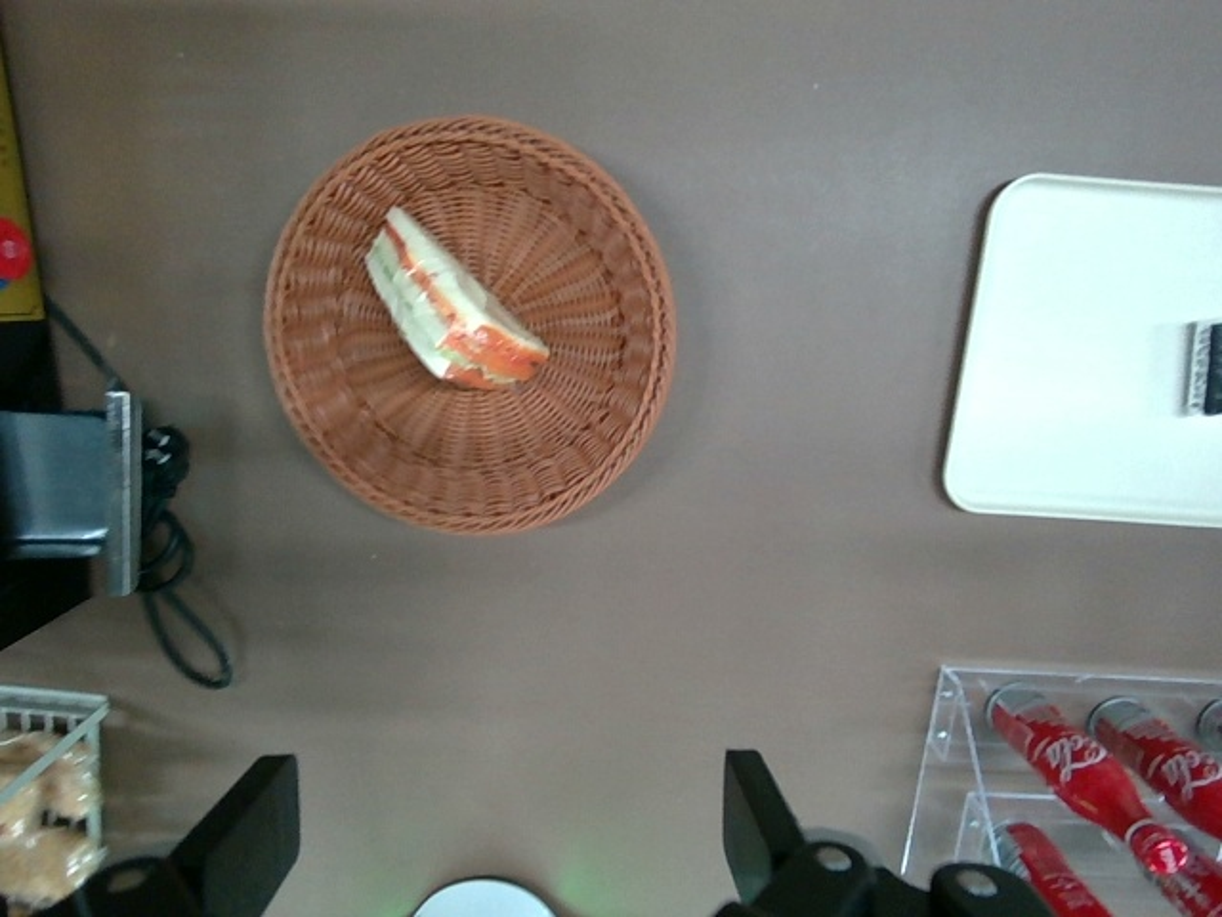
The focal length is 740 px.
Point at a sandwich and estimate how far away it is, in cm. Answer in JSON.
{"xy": [453, 308], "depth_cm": 46.6}
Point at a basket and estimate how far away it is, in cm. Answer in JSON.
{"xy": [594, 430], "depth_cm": 57.8}
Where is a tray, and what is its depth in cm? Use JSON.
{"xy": [1068, 344], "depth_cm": 58.8}
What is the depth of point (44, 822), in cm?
63.5
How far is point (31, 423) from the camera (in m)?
0.511
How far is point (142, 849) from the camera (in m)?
0.687
